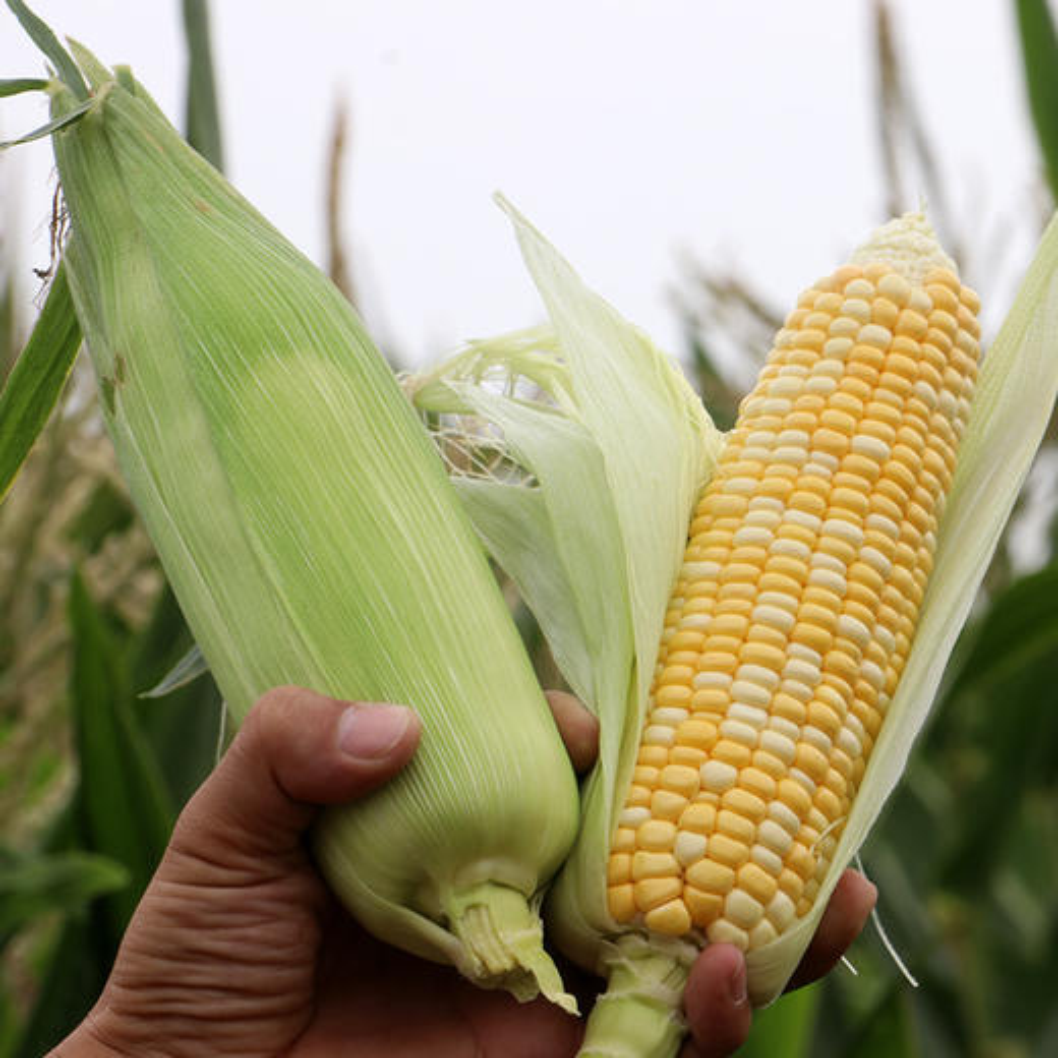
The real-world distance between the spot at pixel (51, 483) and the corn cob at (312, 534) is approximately 24.6 cm.
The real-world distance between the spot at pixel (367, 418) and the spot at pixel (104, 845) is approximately 28.6 cm.
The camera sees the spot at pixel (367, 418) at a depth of 53.8 cm.
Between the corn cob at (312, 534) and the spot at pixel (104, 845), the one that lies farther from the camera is the spot at pixel (104, 845).
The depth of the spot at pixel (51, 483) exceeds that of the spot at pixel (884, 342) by 14.7 cm.
